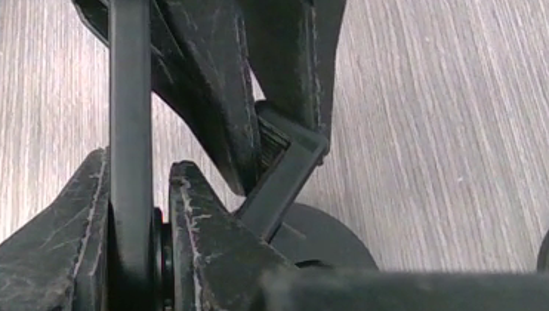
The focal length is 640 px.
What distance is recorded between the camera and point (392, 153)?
0.405m

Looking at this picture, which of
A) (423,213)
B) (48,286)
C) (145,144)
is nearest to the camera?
(48,286)

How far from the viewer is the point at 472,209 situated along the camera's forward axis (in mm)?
395

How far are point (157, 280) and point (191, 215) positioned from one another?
1.3 cm

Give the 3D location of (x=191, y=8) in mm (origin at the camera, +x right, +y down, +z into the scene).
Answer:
(-18, -32, 137)

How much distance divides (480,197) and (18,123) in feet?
0.951

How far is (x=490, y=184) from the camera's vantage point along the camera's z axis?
0.400 meters

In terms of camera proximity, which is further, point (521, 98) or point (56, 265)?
point (521, 98)

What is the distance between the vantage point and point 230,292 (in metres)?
0.077

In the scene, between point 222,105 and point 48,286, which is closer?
point 48,286

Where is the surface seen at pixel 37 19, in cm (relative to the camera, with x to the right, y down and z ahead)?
(-17.0, -9.7, 43.3)

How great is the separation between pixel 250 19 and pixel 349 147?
233 mm

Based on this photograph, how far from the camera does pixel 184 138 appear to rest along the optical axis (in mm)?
406

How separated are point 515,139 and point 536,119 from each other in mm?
19

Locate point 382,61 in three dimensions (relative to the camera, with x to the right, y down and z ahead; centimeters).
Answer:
(6.7, -6.0, 42.3)

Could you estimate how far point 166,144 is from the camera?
404mm

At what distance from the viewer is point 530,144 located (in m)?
0.408

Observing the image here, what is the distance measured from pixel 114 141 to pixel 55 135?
0.319 meters

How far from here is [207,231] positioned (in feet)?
0.326

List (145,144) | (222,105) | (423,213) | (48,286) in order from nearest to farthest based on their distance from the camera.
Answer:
1. (48,286)
2. (145,144)
3. (222,105)
4. (423,213)

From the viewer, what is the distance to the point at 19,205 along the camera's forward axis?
39.1 centimetres

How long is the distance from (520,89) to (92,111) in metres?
0.267
